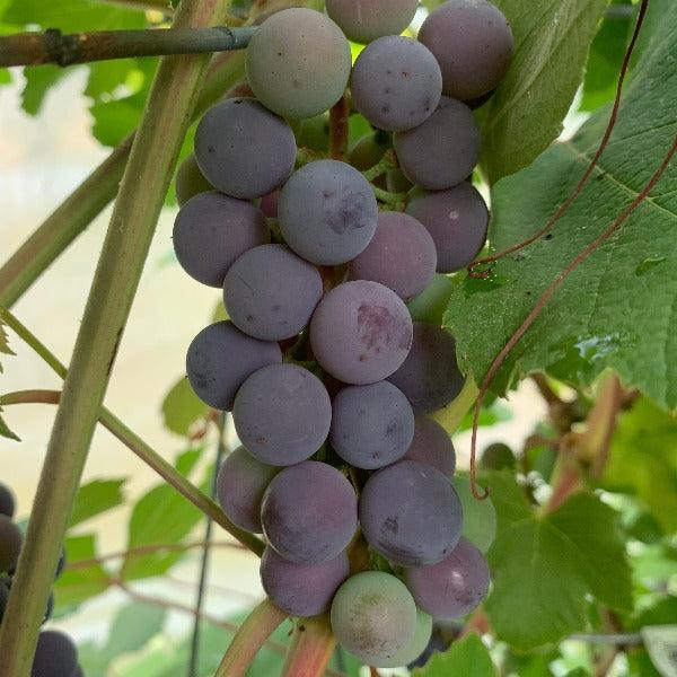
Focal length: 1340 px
the grape at (298, 62) aperture needed: 2.0 cm
real distance the green grape leaf at (551, 565) to the grape at (298, 62): 20.5 cm
the purple grape at (411, 513) breadth: 2.0 cm
